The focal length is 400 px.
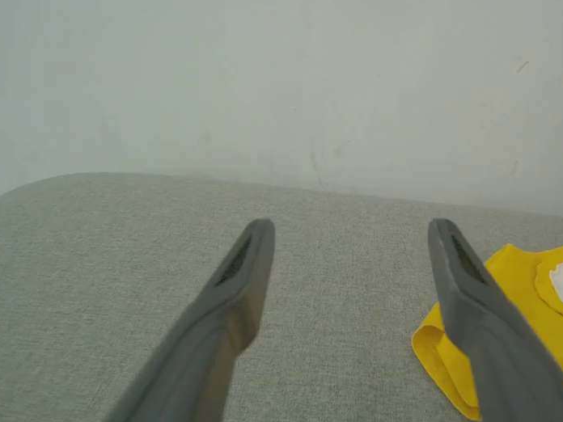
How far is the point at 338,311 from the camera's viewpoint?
0.821 feet

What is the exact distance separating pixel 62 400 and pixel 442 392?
0.607 ft

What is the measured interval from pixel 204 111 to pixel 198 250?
0.826ft

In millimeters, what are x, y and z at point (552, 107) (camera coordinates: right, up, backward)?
(312, 119, -404)

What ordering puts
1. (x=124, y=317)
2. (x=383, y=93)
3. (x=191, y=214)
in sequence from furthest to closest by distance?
(x=383, y=93)
(x=191, y=214)
(x=124, y=317)

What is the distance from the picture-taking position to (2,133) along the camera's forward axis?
0.593m

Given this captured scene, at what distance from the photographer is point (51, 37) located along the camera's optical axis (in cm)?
49.8

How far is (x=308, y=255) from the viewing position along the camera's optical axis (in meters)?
0.301

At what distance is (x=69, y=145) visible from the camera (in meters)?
0.583

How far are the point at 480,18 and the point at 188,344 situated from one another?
434mm

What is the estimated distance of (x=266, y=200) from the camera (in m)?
0.383

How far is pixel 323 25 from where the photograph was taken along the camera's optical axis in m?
0.419

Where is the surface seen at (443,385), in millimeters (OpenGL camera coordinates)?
(82, -89, -197)

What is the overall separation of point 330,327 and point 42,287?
0.617 ft

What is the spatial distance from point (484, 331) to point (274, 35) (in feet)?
1.415

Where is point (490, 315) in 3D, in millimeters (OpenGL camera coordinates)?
(38, -20, -69)

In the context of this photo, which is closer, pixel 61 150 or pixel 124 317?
pixel 124 317

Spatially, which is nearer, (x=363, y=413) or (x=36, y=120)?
(x=363, y=413)

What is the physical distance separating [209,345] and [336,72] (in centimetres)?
42.0

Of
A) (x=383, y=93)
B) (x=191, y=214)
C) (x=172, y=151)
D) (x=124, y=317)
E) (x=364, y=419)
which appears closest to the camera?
(x=364, y=419)

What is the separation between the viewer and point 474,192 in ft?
1.615

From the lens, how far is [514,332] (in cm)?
6.5

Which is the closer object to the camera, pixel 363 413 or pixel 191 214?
pixel 363 413
